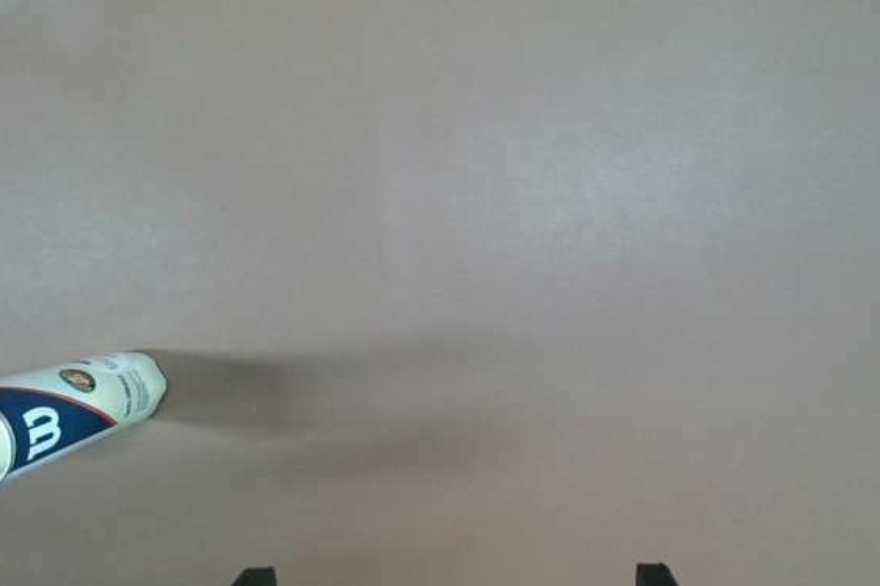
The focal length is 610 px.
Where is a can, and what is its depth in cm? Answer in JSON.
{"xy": [49, 411], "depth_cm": 45.6}
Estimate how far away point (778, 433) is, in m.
0.626
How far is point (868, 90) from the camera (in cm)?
56.7
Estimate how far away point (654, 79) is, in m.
0.569
